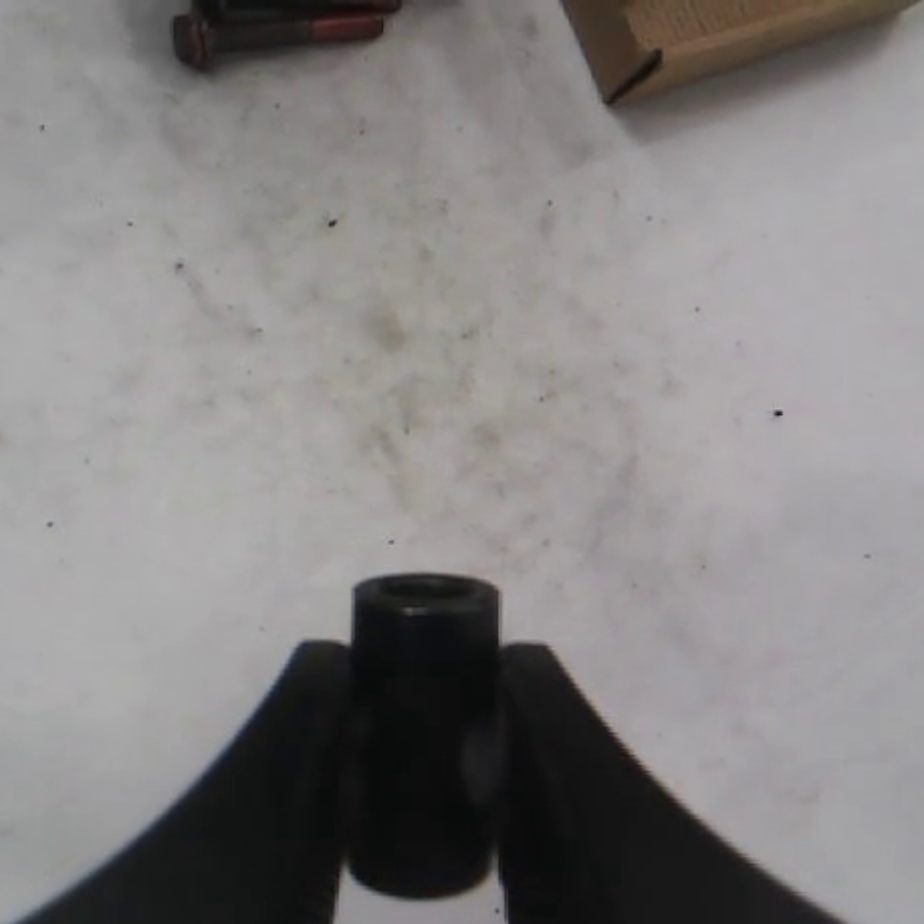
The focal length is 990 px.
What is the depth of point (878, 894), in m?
0.358
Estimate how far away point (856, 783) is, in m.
0.362
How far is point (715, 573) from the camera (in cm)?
36.2
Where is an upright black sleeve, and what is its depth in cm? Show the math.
Position in the image: (424, 739)
Edges: (426, 573), (426, 898)
Size in pixels = 898 − 573 = 325 px
Physical size ≈ 3.6 cm
Depth = focal length × physical size ÷ size in pixels = 990 × 3.6 ÷ 325 = 11.0 cm
